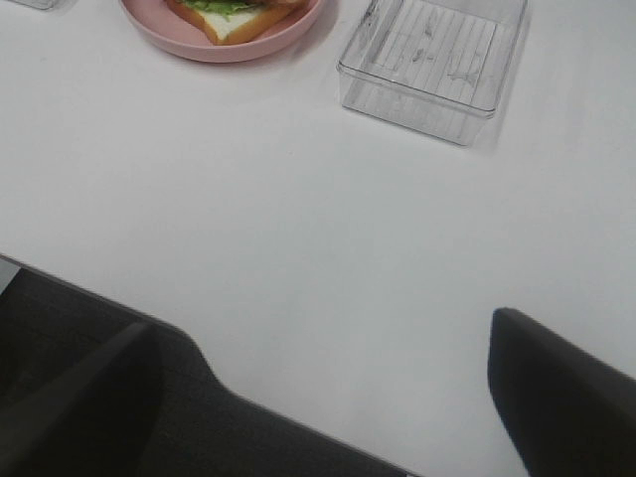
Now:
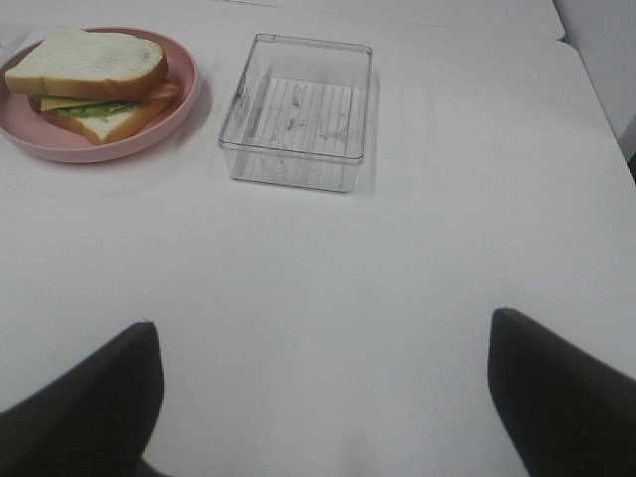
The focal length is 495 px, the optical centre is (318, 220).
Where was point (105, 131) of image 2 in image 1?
[225, 31]
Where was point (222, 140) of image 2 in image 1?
[341, 63]
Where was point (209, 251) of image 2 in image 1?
[305, 180]
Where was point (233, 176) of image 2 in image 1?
[344, 104]
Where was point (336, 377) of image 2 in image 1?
[410, 340]
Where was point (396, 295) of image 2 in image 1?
[492, 271]
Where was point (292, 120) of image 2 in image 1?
[420, 51]
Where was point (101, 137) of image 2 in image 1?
[220, 37]
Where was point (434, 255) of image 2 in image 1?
[547, 237]
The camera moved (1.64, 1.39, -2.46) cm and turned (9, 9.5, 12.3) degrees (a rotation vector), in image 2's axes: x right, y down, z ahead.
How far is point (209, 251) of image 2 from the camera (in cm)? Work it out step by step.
Match in image 1: (305, 180)
Lens distortion: small
Corrected for the turn = (305, 180) rotated by (-9, -9.5, -12.3) degrees = (222, 270)
Parallax in y = 270 - 251 = 19 px
Pixels from centre = 270 - 220 = 50 px
Depth = (focal length · move down - pixels from centre · move ahead) / parallax = (495 · 1.39 - 50 · (-2.46)) / 19 = (688.05 - (-123)) / 19 = 811.05 / 19 = 42.7 cm
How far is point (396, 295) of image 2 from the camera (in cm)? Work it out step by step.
Match in image 1: (492, 271)
Lens distortion: small
Corrected for the turn = (492, 271) rotated by (-9, -9.5, -12.3) degrees = (422, 318)
Parallax in x = 422 - 396 = 26 px
Pixels from centre = 422 - 318 = 104 px
Depth = (focal length · move right - pixels from centre · move ahead) / parallax = (495 · 1.64 - 104 · (-2.46)) / 26 = (811.8 - (-255.84)) / 26 = 1067.64 / 26 = 41.1 cm
